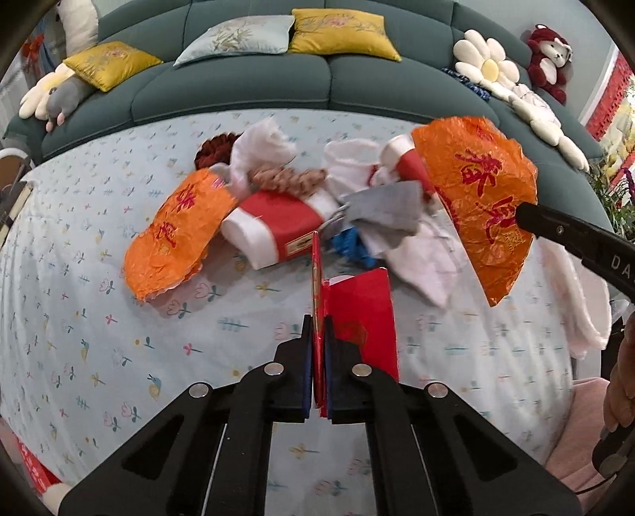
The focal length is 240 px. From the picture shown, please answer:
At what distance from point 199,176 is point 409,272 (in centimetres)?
21.3

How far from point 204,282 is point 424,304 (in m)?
0.201

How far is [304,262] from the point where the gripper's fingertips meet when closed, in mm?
94

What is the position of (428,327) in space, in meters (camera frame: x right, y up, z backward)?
(0.099, -0.063, -0.197)

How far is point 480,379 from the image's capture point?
0.173m

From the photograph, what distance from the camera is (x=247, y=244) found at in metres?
0.178

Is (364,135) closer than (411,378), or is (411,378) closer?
(411,378)

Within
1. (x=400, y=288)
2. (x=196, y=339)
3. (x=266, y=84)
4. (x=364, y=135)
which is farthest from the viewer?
(x=266, y=84)

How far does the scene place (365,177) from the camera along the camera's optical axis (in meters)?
0.254

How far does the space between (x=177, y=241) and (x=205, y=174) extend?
0.217ft

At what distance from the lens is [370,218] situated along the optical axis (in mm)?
183

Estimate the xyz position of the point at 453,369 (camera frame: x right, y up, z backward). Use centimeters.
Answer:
(12.1, -10.0, -17.8)

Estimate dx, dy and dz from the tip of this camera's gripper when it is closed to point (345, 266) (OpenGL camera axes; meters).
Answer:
(0.025, 0.027, -0.090)

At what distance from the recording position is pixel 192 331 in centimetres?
17.6

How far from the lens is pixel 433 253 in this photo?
0.781 feet

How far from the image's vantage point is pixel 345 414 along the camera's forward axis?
6.1 cm

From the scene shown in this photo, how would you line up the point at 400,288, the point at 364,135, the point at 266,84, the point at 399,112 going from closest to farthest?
the point at 400,288 → the point at 364,135 → the point at 266,84 → the point at 399,112

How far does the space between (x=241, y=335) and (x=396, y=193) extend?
6.94 inches

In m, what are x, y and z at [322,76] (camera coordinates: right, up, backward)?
(0.011, 0.575, -0.620)

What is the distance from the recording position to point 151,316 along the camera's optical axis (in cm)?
17.6

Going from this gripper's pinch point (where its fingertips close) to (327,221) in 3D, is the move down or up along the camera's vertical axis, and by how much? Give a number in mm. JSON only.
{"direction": "up", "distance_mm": 65}

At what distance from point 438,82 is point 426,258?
0.866 metres

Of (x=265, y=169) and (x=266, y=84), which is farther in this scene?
(x=266, y=84)

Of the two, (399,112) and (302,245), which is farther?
(399,112)

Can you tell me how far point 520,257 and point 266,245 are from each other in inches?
7.44

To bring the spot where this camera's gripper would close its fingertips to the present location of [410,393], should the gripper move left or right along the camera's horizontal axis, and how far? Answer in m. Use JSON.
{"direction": "right", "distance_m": 0.030}

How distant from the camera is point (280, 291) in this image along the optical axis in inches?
8.02
